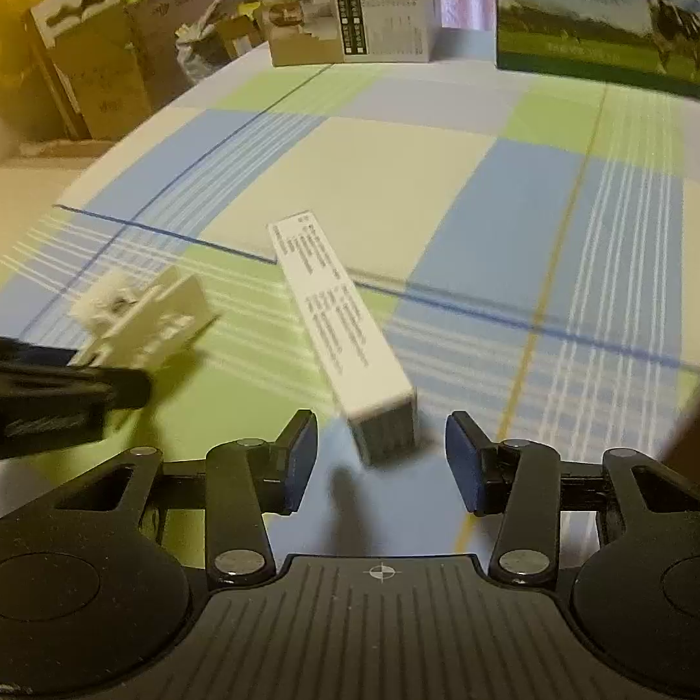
If air were blown at the milk cartons at column 630, row 6 from the photo's middle outward, which way would the milk cartons at column 630, row 6 be pushed, left or right?
Right.
Was the camera aimed too far left to have the milk cartons at column 630, row 6 centred?
Yes.
